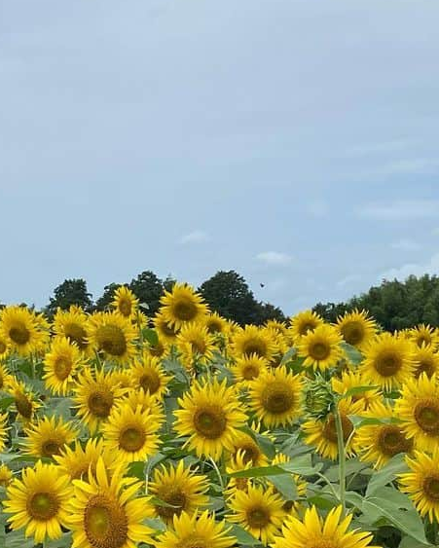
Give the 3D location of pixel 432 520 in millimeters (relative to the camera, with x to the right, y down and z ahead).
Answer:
(944, 1091, 4844)

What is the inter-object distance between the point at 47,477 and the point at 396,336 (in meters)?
3.52

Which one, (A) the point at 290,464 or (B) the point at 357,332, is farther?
(B) the point at 357,332

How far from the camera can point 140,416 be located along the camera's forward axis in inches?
203

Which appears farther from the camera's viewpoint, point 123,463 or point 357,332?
point 357,332

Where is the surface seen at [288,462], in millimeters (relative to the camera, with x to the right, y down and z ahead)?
(291, 797, 4623)

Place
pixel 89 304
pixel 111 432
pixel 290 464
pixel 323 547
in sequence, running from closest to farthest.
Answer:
pixel 323 547 < pixel 290 464 < pixel 111 432 < pixel 89 304

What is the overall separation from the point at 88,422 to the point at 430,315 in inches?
816

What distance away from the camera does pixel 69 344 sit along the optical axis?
8.16m

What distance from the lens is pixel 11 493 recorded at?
3967 millimetres

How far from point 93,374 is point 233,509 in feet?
8.03

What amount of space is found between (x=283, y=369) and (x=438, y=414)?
5.91 feet

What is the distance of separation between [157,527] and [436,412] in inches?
79.8

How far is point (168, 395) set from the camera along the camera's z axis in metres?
7.87

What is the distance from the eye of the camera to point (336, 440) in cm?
575

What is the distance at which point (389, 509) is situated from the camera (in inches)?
168

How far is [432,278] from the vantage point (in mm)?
30176

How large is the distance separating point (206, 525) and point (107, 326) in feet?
14.0

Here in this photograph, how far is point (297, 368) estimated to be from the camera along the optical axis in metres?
7.00

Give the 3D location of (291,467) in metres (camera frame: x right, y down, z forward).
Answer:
(0.27, 0.73, 4.14)

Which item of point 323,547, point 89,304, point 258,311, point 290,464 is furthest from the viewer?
point 258,311

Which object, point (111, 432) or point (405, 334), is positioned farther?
point (405, 334)

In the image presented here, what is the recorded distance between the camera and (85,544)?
11.5 ft
